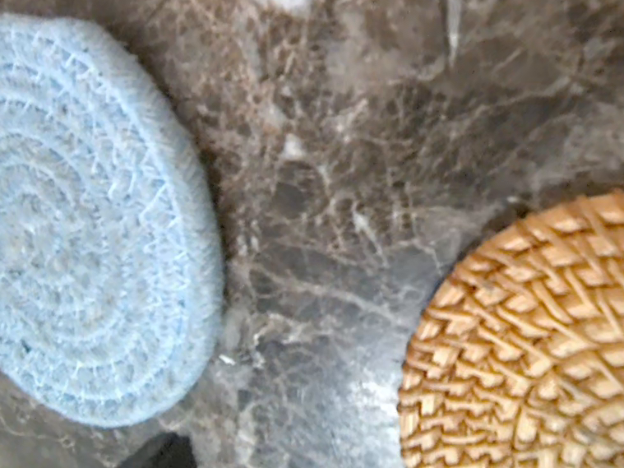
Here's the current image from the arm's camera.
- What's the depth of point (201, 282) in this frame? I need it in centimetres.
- That's 14 cm.
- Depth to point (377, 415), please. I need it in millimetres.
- Its depth is about 137 mm.
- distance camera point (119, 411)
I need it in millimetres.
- Maybe 176 mm.
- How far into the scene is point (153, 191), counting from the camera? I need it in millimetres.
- I'd say 141 mm.
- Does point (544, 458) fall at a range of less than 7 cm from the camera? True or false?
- false
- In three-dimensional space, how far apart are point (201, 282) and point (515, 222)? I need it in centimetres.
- About 8 cm apart.
